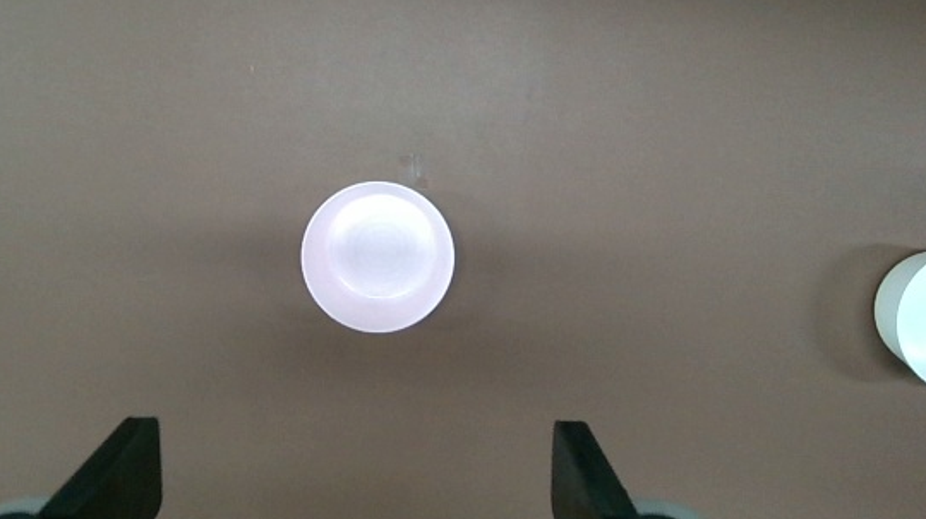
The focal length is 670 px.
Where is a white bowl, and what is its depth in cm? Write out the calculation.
Location: (379, 242)
Edge pixels: (302, 256), (453, 256)
Apparent span = 453 − 302 = 151 px
True span ≈ 12.2 cm
Distance = focal length × true span ÷ apparent span = 670 × 12.2 ÷ 151 = 54.1 cm
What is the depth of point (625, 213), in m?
0.556
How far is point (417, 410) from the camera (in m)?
0.567
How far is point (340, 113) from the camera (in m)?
0.560
